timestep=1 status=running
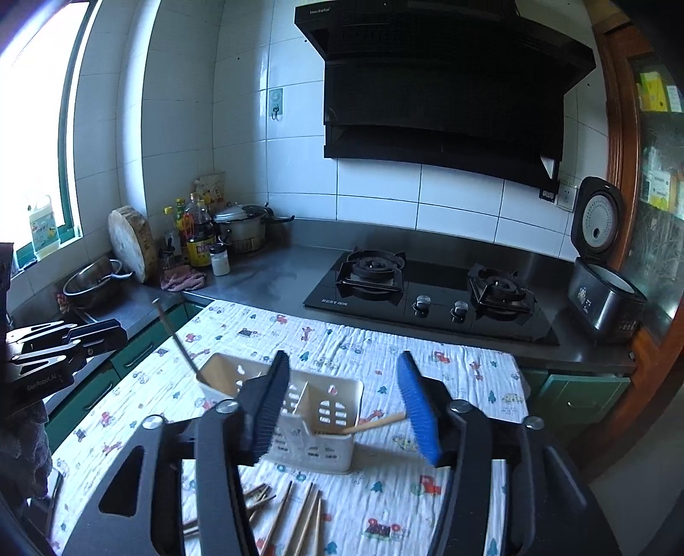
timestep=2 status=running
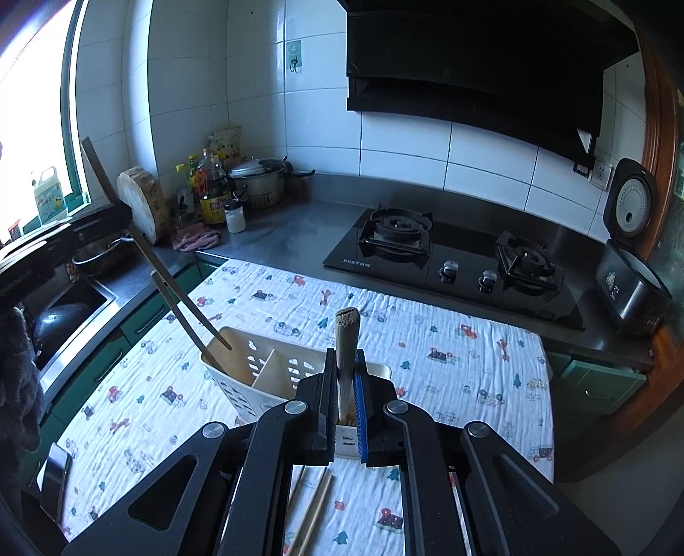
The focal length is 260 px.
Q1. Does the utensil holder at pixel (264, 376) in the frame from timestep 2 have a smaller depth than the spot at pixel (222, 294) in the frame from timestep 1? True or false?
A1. true

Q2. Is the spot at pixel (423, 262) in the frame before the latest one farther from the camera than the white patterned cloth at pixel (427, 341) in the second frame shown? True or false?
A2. true

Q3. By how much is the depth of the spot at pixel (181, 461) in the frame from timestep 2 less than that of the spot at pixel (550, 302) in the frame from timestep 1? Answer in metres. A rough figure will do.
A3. 0.69 metres

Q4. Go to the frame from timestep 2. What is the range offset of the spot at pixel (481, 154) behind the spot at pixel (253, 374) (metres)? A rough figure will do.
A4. about 0.41 metres

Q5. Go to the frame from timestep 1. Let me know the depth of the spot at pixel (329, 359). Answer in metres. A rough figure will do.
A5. about 0.51 metres

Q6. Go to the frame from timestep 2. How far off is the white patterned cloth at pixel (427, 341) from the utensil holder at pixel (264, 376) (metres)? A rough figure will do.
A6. about 0.30 metres

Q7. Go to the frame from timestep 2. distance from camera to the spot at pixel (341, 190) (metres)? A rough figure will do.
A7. about 1.00 metres

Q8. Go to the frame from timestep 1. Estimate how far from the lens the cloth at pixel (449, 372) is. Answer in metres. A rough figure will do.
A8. about 0.47 metres

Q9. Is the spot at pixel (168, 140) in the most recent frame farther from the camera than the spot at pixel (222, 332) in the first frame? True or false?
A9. true

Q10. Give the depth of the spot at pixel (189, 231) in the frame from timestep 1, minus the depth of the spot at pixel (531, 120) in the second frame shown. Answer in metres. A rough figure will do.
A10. 0.33 metres

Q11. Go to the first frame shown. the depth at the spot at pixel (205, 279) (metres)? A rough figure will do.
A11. about 0.84 metres

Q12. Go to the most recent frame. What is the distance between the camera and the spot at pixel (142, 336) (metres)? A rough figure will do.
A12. about 0.62 metres

